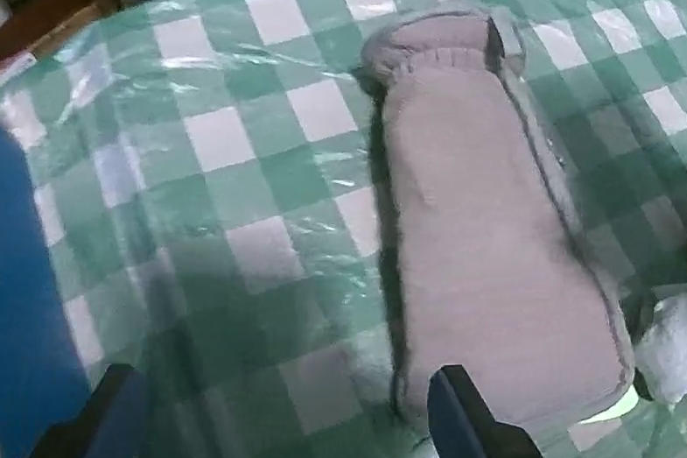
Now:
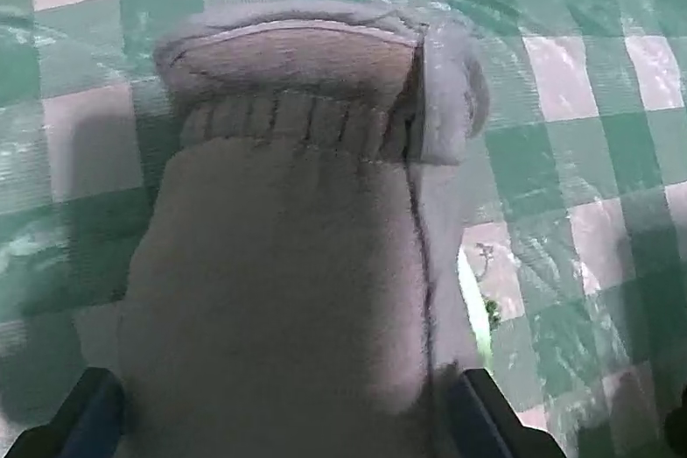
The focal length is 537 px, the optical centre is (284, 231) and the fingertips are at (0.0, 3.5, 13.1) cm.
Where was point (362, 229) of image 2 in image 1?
[494, 104]
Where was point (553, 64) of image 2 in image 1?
[554, 38]
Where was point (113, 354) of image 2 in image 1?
[370, 213]
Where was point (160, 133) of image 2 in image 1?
[359, 104]
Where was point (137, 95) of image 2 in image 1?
[341, 85]
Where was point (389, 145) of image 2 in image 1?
[490, 66]
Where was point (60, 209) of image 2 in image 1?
[314, 145]
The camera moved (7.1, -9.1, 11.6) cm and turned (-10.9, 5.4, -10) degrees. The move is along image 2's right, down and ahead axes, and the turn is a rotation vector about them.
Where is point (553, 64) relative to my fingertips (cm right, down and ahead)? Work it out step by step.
Same point in image 1: (554, 38)
Lens distortion: too large to triangulate
Depth by eye ≈ 18.8 cm
Right of the camera ≈ 10.8 cm
Down from the camera ≈ -6.7 cm
From the fingertips = (right, down, depth) − fingertips = (10.8, -6.7, 18.8) − (0.0, 3.5, 13.1) = (10.8, -10.2, 5.7) cm
Would the fingertips close on that exact spot? no
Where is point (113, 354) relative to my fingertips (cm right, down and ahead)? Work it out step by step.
Same point in image 1: (370, 213)
Lens distortion: small
With the camera's turn undone = (370, 213) rotated by (10.9, -5.4, 10) degrees = (331, 121)
Disparity in y = 121 − 354 = -233 px
Pixels from centre = 121 − 231 = -110 px
Depth = (focal length × move down − pixels from centre × move ahead) ÷ disparity = (537 × (-9.1) − (-110) × 11.6) ÷ (-233) = (-4886.7 − (-1276)) ÷ (-233) = -3610.7 ÷ (-233) = 15.5 cm
Right of the camera ≈ -5.2 cm
Down from the camera ≈ 3.7 cm
From the fingertips = (right, down, depth) − fingertips = (-5.2, 3.7, 15.5) − (0.0, 3.5, 13.1) = (-5.2, 0.2, 2.4) cm
Would the fingertips close on that exact spot? no
